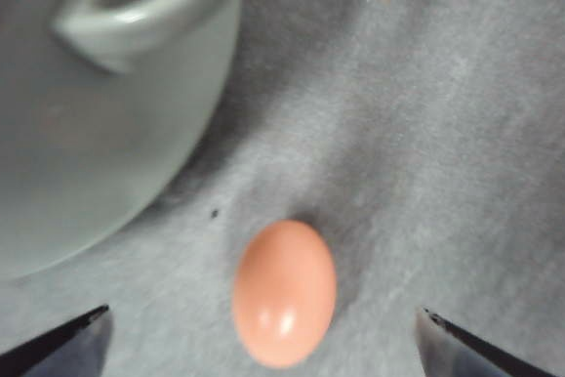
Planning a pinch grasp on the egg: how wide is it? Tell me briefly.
It's about 4.2 cm across.

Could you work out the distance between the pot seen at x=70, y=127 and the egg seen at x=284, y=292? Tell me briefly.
Roughly 9.3 cm.

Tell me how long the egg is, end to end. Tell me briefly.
My estimate is 6.0 cm.

